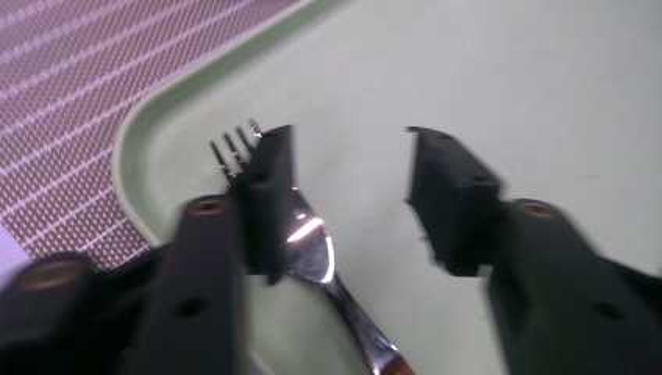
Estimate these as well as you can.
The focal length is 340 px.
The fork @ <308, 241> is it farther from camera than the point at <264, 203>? yes
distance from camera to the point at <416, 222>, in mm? 150
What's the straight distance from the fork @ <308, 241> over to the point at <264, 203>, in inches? 2.4
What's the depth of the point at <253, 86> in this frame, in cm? 14.4
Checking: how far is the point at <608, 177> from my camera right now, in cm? 18.4
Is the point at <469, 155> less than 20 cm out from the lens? yes
